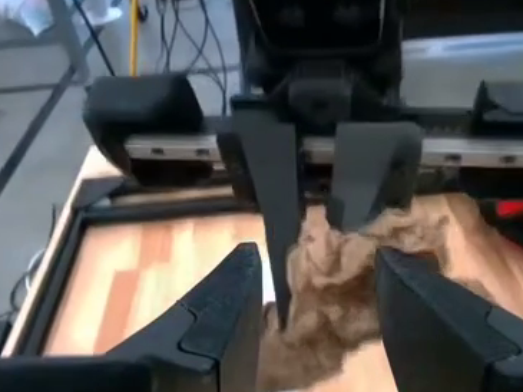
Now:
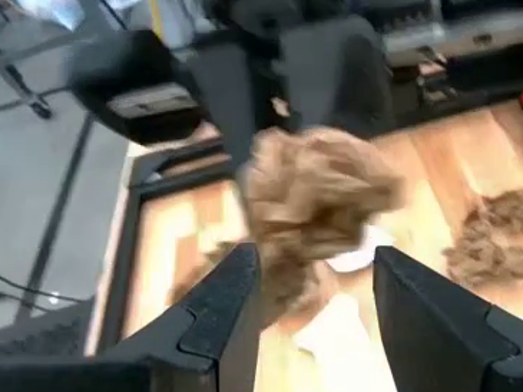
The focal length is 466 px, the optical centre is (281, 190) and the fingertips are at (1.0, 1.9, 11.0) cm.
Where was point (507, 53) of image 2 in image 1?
[519, 171]
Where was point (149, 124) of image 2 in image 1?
[155, 166]
